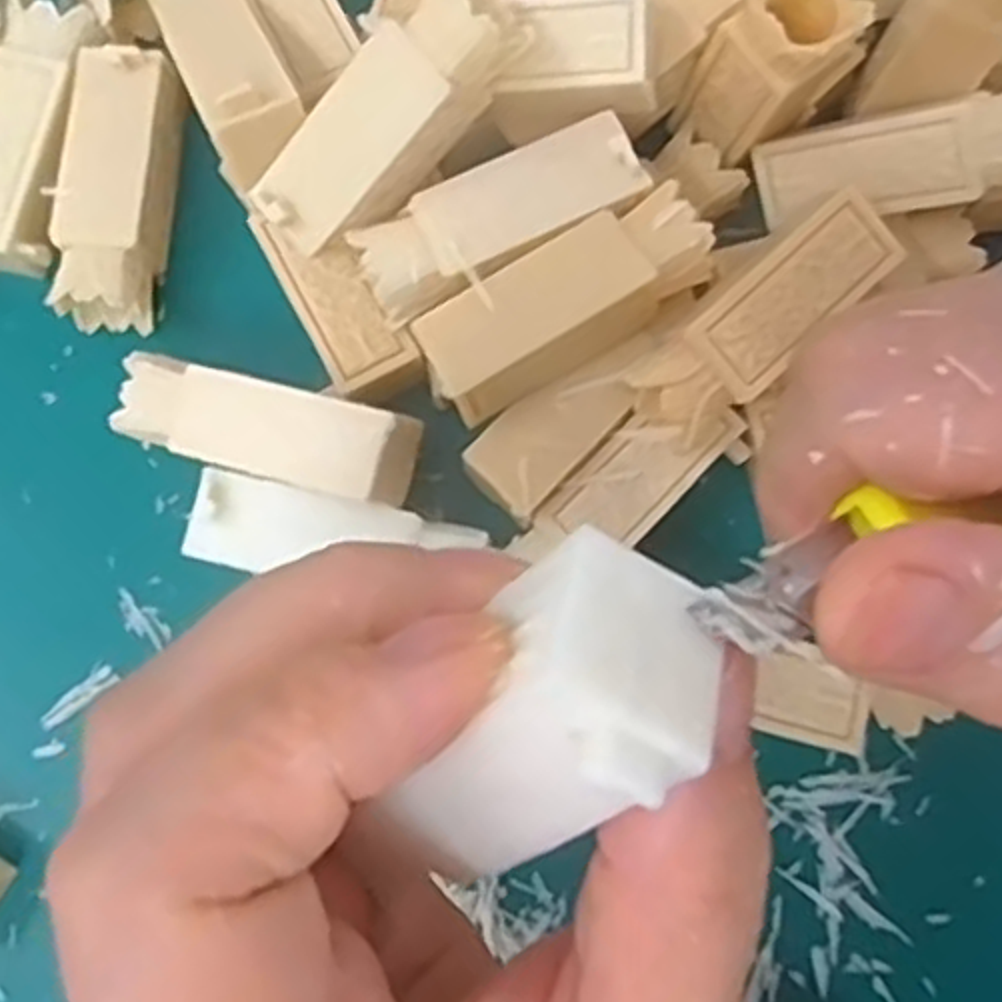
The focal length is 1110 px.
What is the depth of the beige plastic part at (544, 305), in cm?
22.9
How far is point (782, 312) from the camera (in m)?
0.220
